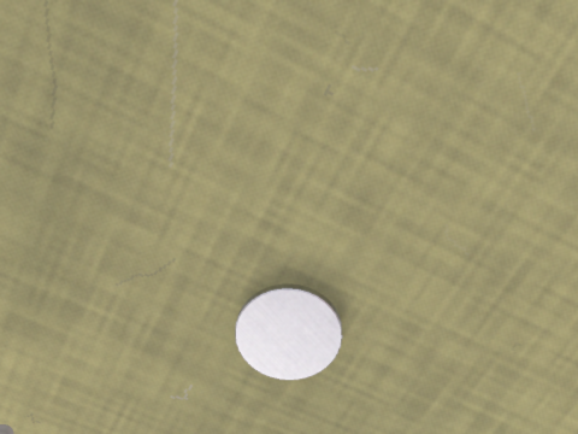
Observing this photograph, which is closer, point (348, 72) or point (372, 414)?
point (348, 72)

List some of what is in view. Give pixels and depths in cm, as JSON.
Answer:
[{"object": "coin", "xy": [288, 332], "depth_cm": 10.5}]

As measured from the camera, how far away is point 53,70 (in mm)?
92

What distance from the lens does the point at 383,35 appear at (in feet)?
0.287

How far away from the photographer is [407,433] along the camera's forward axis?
115mm

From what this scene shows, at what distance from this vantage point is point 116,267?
10.4 cm

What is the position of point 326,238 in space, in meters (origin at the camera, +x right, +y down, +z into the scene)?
(0.006, 0.003, 0.100)

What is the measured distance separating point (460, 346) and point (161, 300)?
5.1 centimetres

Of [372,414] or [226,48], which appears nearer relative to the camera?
[226,48]

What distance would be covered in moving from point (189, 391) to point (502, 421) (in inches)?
2.24

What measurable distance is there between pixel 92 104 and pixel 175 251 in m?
0.026

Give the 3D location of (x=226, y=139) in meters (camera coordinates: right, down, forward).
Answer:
(-0.009, -0.012, 0.095)

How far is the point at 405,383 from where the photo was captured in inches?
4.35

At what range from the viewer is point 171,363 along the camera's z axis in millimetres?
111

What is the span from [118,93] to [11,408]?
63mm

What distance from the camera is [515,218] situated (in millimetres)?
97

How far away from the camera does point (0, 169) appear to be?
0.322ft
